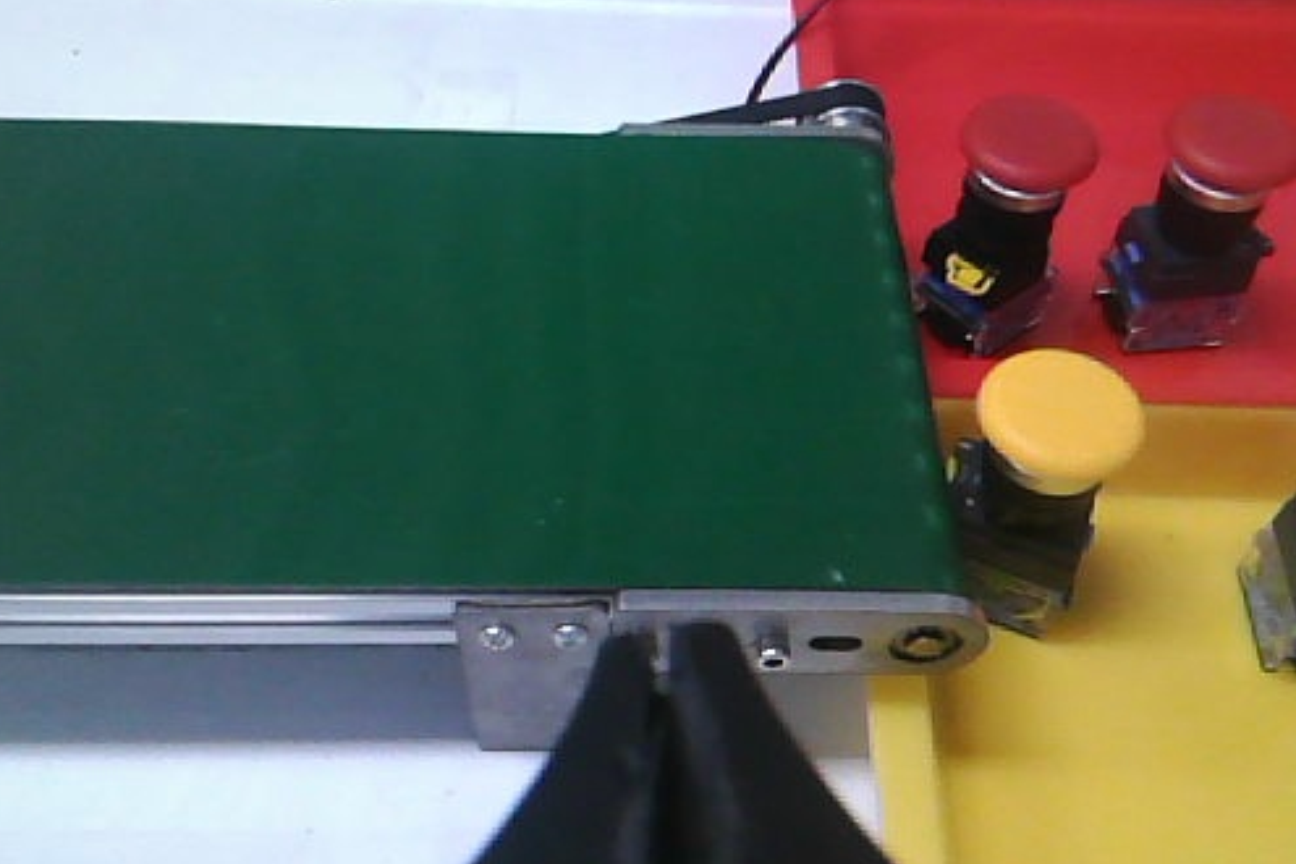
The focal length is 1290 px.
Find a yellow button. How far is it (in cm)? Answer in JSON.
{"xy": [1064, 420], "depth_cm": 29.5}
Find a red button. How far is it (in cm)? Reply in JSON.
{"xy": [1027, 145], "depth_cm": 35.5}
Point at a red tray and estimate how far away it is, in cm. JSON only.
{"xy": [1121, 9], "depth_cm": 52.7}
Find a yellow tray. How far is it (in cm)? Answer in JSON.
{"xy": [1203, 841], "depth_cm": 31.1}
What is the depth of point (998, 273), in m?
0.377
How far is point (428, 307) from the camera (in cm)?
32.2
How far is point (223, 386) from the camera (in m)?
0.304
